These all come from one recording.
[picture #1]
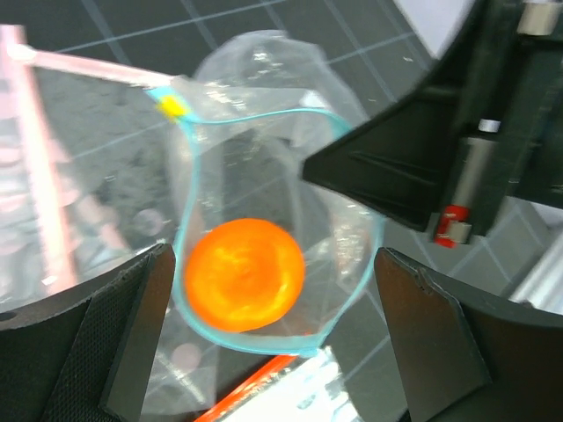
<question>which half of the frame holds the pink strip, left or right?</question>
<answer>left</answer>
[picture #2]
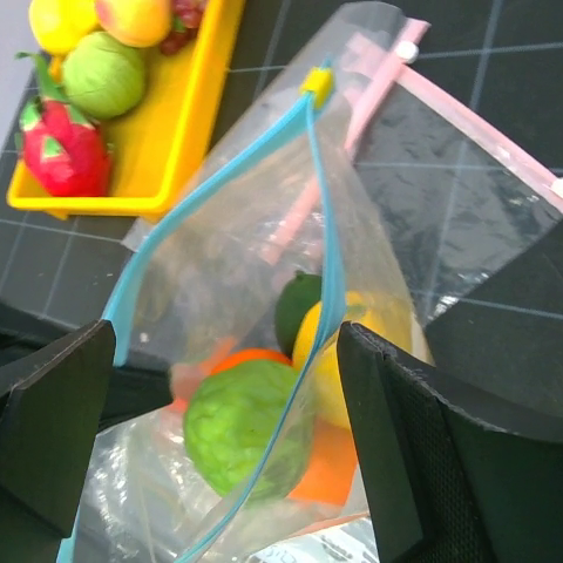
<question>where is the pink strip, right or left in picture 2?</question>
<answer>right</answer>
